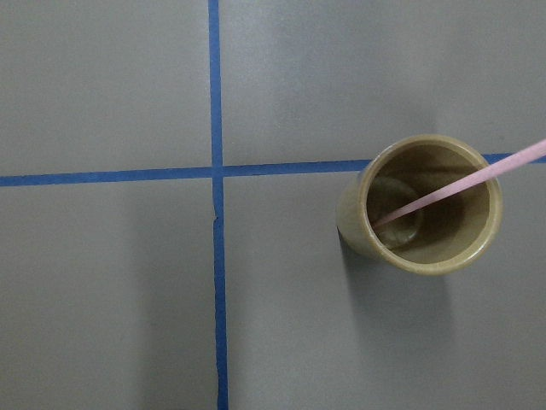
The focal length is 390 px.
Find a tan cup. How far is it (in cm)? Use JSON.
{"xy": [440, 238], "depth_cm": 29.2}
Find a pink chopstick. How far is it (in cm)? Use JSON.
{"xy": [527, 157], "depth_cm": 20.3}
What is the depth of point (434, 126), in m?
0.36
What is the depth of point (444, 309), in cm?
35.1
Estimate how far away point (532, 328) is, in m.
0.34
